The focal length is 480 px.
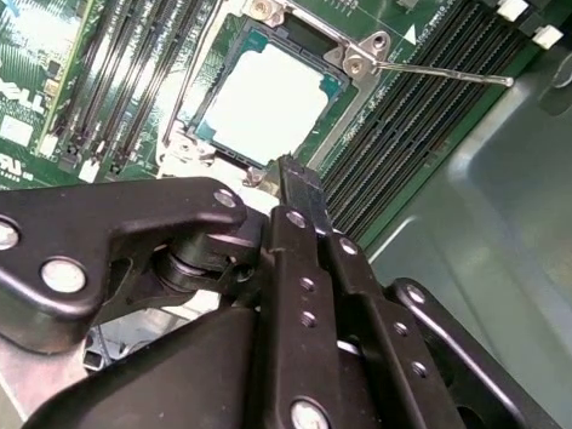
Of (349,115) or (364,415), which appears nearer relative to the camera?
(364,415)

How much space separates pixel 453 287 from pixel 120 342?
0.214 meters

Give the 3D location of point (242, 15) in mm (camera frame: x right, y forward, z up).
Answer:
(-18, 194, 80)

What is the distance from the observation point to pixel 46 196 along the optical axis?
0.081 meters

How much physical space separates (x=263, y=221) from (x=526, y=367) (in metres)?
0.103

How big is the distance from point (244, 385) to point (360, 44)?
16.9 centimetres

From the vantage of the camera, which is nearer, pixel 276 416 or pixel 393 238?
pixel 276 416

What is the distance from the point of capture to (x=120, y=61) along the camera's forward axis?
0.198m

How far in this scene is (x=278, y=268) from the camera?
0.313ft

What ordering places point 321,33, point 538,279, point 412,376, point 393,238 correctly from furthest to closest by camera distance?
point 393,238, point 321,33, point 538,279, point 412,376

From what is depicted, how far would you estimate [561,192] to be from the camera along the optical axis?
184mm

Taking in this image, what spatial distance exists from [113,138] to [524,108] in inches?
7.25

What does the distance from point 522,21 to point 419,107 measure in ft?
0.168

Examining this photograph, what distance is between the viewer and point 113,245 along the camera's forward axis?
84mm

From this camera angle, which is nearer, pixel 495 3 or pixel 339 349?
pixel 339 349

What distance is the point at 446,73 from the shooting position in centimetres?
21.1

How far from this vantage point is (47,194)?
0.267 feet

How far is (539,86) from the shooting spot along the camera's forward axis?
0.705 ft

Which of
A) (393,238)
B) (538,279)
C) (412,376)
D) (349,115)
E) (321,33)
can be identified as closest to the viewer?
(412,376)

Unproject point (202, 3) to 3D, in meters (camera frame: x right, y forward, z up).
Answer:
(-0.033, 0.191, 0.084)

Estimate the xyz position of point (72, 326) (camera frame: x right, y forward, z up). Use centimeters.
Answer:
(-3.1, 6.6, -1.6)

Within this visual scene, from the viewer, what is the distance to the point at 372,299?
0.338 ft
